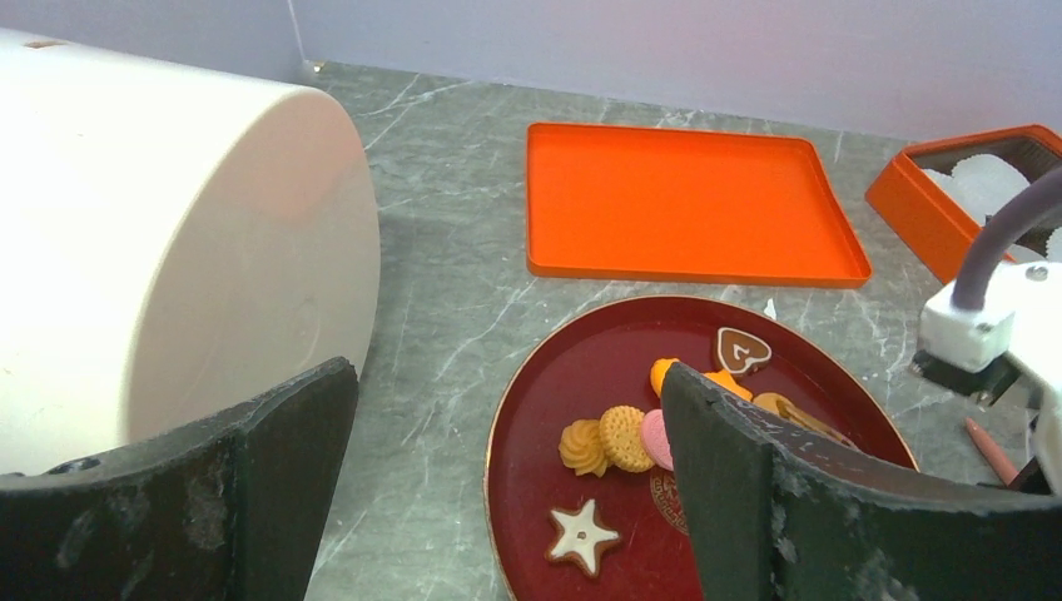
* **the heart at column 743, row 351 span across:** 4.5 cm
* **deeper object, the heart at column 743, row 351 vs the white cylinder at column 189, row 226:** the heart
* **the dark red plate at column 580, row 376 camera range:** 42.3 cm
